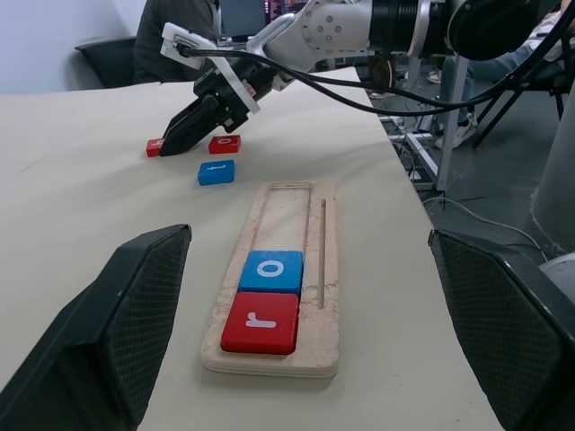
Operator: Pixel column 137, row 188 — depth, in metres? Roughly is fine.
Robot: It's 0.30 m away.
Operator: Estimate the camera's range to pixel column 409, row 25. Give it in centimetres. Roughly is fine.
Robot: I'd say 29 cm.
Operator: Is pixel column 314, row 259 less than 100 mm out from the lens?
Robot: No.
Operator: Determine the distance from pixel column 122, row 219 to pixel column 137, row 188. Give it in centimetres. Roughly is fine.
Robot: Estimated: 5 cm.
